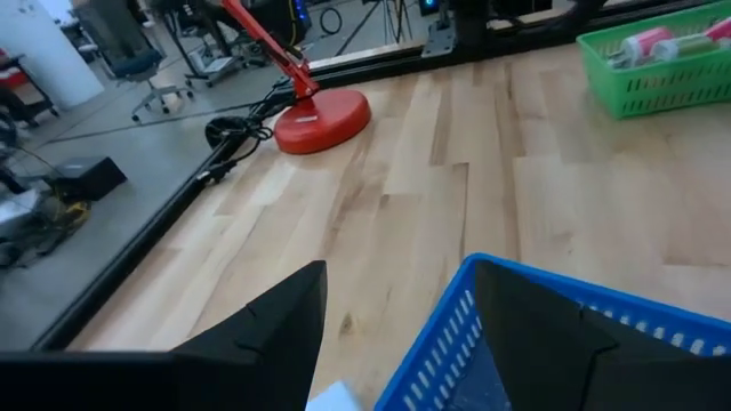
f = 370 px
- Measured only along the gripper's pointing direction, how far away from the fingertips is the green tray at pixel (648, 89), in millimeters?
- around 268 millimeters
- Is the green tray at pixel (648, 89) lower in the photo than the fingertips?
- no
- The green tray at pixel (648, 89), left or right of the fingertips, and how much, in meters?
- right: 0.253 meters
